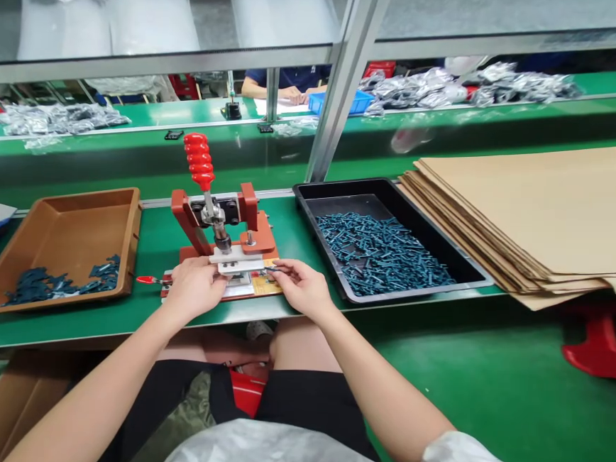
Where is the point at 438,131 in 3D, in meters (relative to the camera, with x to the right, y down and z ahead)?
(0.697, -0.735, 1.509)

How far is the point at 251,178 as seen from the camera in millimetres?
1364

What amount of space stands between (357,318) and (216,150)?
74.60 inches

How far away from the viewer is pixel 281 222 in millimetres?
562

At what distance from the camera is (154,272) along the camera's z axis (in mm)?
410

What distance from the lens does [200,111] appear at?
10.505ft

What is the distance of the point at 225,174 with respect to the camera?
145.9 centimetres

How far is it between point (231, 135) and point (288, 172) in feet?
1.280

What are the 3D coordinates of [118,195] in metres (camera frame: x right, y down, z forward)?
(-0.495, -0.130, 0.488)

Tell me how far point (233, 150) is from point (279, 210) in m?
0.954

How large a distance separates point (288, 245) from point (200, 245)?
25.1 cm

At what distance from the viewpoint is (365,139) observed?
5.132 ft

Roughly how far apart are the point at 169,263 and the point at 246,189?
1.046 ft

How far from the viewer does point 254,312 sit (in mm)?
385

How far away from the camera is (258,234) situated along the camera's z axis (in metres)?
0.336

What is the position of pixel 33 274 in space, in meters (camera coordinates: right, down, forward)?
(-0.548, 0.116, 0.321)

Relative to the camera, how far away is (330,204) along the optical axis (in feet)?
2.012
